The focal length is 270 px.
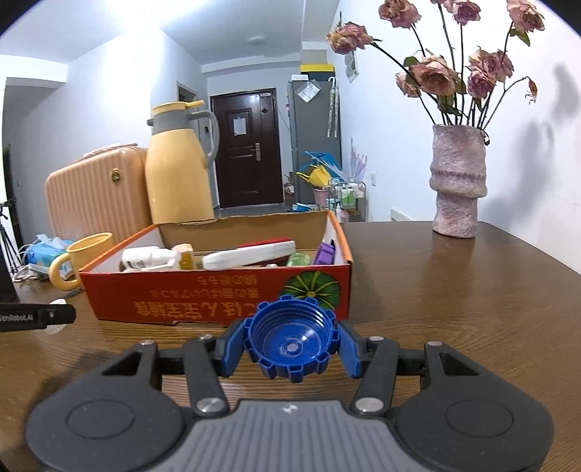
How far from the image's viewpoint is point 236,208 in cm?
456.2

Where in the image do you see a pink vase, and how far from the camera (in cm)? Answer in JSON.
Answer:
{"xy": [457, 181], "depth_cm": 44.8}

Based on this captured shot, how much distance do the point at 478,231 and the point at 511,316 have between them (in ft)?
1.23

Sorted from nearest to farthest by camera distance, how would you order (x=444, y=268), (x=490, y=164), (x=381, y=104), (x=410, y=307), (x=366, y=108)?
(x=410, y=307) < (x=444, y=268) < (x=490, y=164) < (x=381, y=104) < (x=366, y=108)

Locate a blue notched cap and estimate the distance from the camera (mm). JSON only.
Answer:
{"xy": [290, 341], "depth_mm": 137}

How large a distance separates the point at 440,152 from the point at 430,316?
0.38 m

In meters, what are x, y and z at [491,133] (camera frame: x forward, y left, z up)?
(0.529, -0.551, 0.355)

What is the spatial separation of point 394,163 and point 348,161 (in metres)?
1.21

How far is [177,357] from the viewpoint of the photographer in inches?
3.51

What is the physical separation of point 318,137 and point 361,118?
3.135 feet

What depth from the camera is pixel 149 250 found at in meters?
0.31

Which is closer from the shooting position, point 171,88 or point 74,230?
point 74,230

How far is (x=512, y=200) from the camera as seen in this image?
19.72 inches

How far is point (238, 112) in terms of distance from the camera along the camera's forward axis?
4.07 meters

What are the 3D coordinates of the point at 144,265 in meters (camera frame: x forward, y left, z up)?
(0.309, 0.187, -0.003)

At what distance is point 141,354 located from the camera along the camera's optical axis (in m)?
0.08

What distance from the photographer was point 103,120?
213.2 cm

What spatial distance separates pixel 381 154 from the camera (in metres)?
1.55

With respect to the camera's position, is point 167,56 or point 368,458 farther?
point 167,56
